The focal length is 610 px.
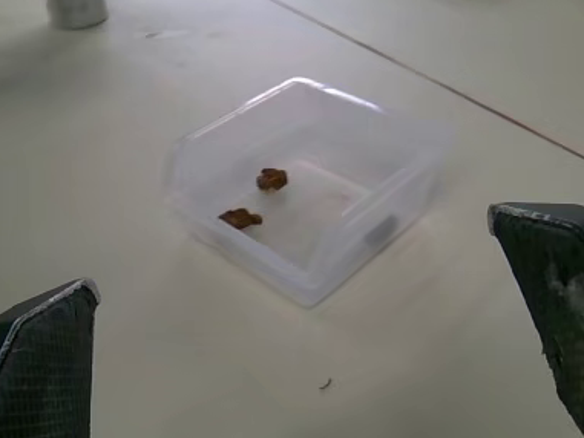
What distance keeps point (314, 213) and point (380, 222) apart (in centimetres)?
3.5

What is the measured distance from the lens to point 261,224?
305mm

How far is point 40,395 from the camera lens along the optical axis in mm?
72

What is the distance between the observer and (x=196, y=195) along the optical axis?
0.317m

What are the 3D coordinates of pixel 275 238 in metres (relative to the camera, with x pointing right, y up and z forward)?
(-0.009, -0.009, 0.297)

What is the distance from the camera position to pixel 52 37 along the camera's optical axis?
0.489 m

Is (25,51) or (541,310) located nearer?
(541,310)

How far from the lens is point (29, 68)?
0.441 meters

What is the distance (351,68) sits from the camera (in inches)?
17.85

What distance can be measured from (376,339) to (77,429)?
18.0cm

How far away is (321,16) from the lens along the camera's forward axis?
53.8cm

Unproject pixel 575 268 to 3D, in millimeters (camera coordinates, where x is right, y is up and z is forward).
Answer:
(35, -6, 78)

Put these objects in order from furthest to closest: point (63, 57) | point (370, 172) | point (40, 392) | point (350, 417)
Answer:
point (63, 57) > point (370, 172) > point (350, 417) > point (40, 392)

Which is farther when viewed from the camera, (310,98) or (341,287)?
(310,98)

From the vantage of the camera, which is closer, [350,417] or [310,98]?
[350,417]

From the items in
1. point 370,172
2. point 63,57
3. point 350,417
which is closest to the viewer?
point 350,417

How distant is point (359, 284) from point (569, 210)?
7.46 inches

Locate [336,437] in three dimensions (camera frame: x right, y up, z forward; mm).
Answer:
(15, -76, 209)

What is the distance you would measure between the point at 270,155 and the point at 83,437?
0.911 feet

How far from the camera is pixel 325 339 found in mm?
247

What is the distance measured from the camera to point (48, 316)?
7.9 centimetres

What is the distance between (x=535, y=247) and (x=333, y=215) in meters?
0.223

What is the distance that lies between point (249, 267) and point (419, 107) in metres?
0.189
